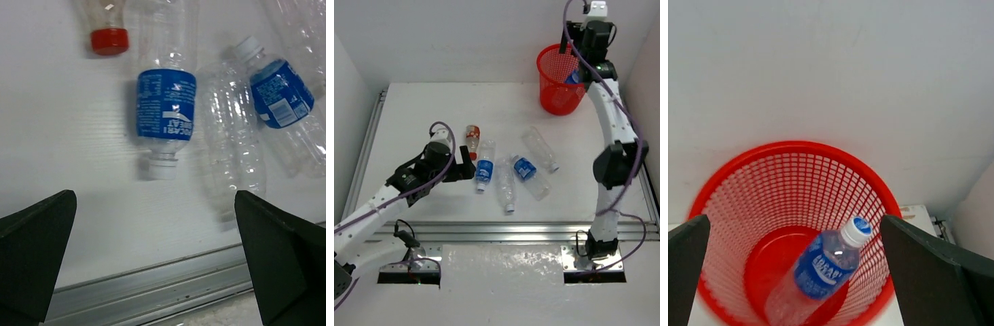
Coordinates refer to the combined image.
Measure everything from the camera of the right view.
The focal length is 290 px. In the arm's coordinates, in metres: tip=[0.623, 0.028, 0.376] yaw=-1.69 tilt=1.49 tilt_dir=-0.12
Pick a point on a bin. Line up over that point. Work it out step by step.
Bin: pixel (779, 153)
Going straight down, the gripper lands at: (793, 323)
Error right in the image ≈ -0.017 m
Error up in the image ≈ 0.187 m
Image right, in the arm's axes = (cos(yaw), sin(yaw)) = (cos(-1.69), sin(-1.69)) = (-0.119, -0.993)
Image up, in the arm's axes = (-sin(yaw), cos(yaw)) = (0.993, -0.119)
Move = error right · image right + error up · image up = -0.017 · (-0.119, -0.993) + 0.187 · (0.993, -0.119) = (0.188, -0.005) m
New position = tip + move = (0.623, 0.028) + (0.188, -0.005) = (0.811, 0.023) m
Length of the move = √(0.188² + (-0.005)²) = 0.188 m
Lined up before the move (within 0.02 m)? 0.188 ≥ 0.02, so no
